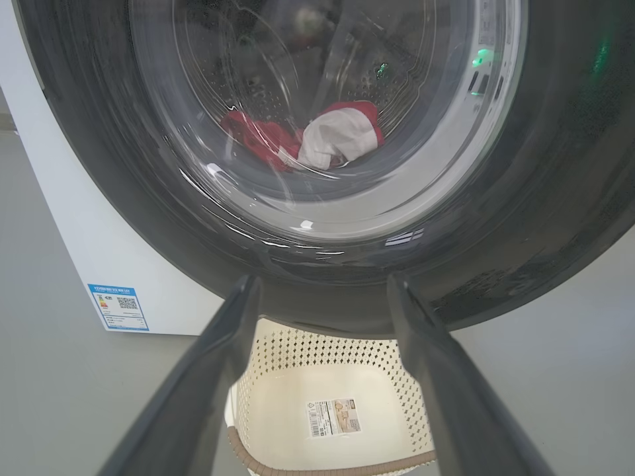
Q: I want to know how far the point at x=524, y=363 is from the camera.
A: ~61.3 centimetres.
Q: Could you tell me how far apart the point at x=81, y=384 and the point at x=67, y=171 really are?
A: ~30.8 centimetres.
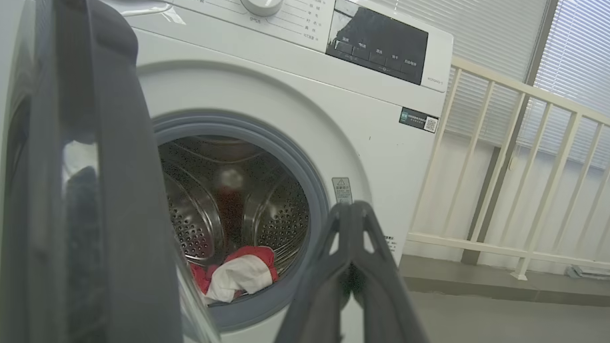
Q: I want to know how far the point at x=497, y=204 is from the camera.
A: ~137.8 centimetres.
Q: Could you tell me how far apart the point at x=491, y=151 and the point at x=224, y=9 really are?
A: ~132.9 centimetres.
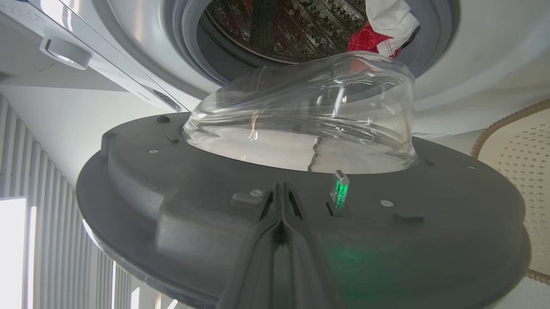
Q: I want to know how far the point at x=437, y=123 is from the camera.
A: ~44.4 centimetres.
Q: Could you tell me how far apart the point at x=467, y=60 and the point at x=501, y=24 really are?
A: ~6.5 centimetres.
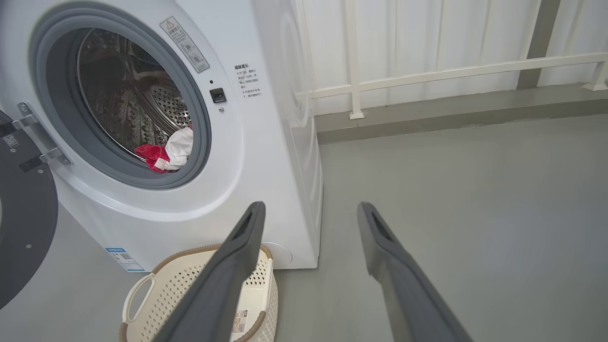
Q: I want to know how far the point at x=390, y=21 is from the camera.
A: ~101.2 centimetres.
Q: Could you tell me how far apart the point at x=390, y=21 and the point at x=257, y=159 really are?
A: ~102.3 centimetres.
